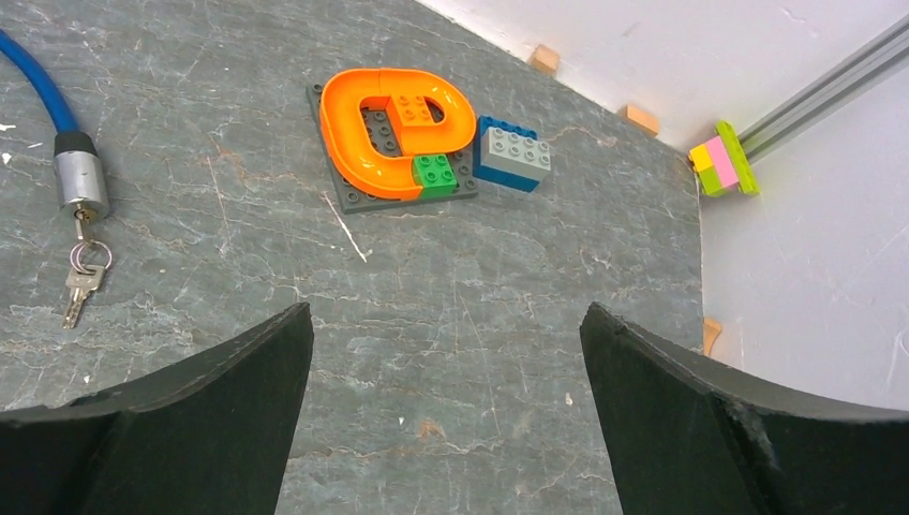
### Give me the depth of the blue-grey brick near <512, 153>. (Unit: centimeters) No need to be exact.
42

### Side of the blue-grey brick near <512, 153> with respect to the end effector: left or right?
right

